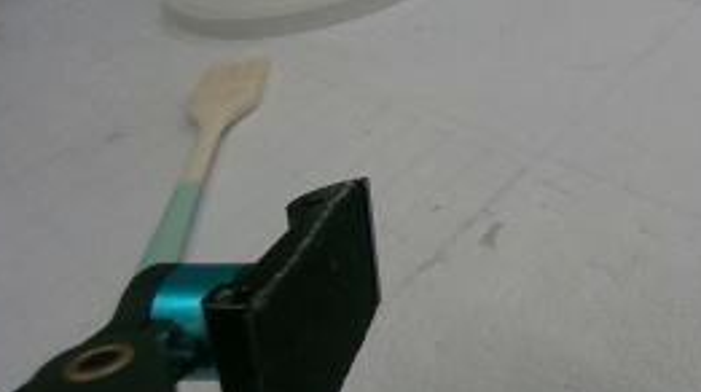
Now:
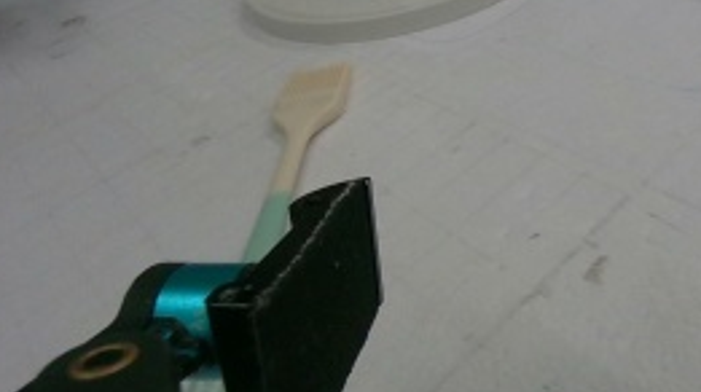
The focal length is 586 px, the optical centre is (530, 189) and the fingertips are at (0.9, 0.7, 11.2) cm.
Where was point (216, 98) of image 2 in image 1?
[130, 95]
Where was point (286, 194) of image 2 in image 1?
[197, 184]
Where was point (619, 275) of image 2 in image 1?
[512, 239]
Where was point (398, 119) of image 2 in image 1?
[313, 107]
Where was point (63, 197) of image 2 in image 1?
out of view
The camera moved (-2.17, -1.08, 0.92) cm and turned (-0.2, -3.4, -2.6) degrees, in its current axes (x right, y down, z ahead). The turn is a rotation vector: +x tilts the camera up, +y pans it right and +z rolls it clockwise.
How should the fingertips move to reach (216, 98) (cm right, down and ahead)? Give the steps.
In image 1: (130, 95)
Lens distortion: small
Without the rotation = (130, 95) rotated by (0.2, 3.4, 2.6) degrees = (183, 80)
Disparity in x = 183 − 216 = -33 px
Pixels from centre = 183 − 530 = -347 px
Depth = (focal length × move right − pixels from centre × move ahead) ÷ disparity = (586 × (-2.17) − (-347) × 0.92) ÷ (-33) = (-1271.62 − (-319.24)) ÷ (-33) = -952.38 ÷ (-33) = 28.9 cm
Right of the camera ≈ -15.7 cm
Down from the camera ≈ -4.6 cm
Offset = (right, down, depth) − fingertips = (-15.7, -4.6, 28.9) − (0.9, 0.7, 11.2) = (-16.6, -5.3, 17.7) cm
Would the fingertips close on that exact spot? no
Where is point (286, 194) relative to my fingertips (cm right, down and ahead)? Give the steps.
In image 1: (197, 184)
Lens distortion: small
Without the rotation = (197, 184) rotated by (0.2, 3.4, 2.6) degrees = (242, 168)
Disparity in x = 242 − 286 = -44 px
Pixels from centre = 242 − 530 = -288 px
Depth = (focal length × move right − pixels from centre × move ahead) ÷ disparity = (586 × (-2.17) − (-288) × 0.92) ÷ (-44) = (-1271.62 − (-264.96)) ÷ (-44) = -1006.66 ÷ (-44) = 22.9 cm
Right of the camera = (x − centre x) × depth ÷ focal length = (286 − 530) × 22.9 ÷ 586 = -9.5 cm
Down from the camera = (y − centre y) × depth ÷ focal length = (194 − 189) × 22.9 ÷ 586 = 0.2 cm
Offset = (right, down, depth) − fingertips = (-9.5, 0.2, 22.9) − (0.9, 0.7, 11.2) = (-10.4, -0.5, 11.7) cm
Would the fingertips close on that exact spot? no
